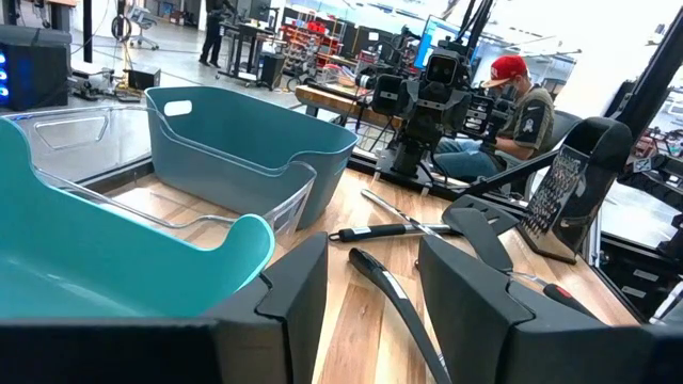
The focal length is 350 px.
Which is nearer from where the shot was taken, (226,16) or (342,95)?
(342,95)

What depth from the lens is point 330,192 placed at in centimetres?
52.2

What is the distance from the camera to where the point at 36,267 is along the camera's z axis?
0.967 feet

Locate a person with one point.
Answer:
(522, 107)

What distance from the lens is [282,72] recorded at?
4304mm

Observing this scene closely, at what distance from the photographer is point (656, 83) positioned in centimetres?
70.6

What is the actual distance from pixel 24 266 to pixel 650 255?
1.214 m

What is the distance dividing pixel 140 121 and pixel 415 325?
0.467 metres

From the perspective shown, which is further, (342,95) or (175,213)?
(342,95)

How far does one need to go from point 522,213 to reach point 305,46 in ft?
12.751

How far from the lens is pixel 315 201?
1.557 ft

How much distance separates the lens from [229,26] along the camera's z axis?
4335 mm

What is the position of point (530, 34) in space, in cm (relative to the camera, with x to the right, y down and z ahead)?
(205.5, -176.0, 376.0)

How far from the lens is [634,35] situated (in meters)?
3.452

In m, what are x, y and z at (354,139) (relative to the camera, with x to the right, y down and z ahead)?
(0.017, -0.086, 0.539)

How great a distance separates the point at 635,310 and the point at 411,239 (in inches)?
16.27

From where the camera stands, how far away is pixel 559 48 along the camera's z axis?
370.7cm
